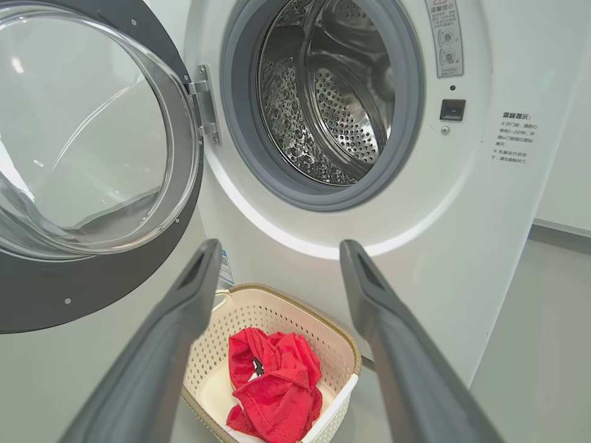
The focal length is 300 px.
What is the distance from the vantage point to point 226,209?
2.002 ft

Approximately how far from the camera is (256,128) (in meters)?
0.533

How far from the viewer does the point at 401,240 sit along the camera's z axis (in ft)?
1.396

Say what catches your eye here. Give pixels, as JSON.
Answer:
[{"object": "drum", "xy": [331, 105]}]

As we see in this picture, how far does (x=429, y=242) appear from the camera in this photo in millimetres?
399

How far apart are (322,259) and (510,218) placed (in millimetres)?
260

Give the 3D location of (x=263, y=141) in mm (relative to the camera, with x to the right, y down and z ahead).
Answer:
(-57, -137, 536)

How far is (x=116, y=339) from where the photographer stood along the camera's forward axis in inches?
26.88

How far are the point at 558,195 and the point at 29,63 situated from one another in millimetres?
1098

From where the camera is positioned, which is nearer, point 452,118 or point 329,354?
point 452,118

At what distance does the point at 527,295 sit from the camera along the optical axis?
2.410 feet

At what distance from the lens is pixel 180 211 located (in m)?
0.422

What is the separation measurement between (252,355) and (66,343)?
51.7 centimetres

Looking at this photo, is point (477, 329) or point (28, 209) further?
point (477, 329)

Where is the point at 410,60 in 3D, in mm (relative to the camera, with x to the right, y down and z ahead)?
(120, -168, 343)

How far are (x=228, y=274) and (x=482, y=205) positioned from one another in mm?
552

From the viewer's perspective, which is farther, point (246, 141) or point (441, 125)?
point (246, 141)

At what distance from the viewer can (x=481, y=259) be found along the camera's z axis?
37.4 cm
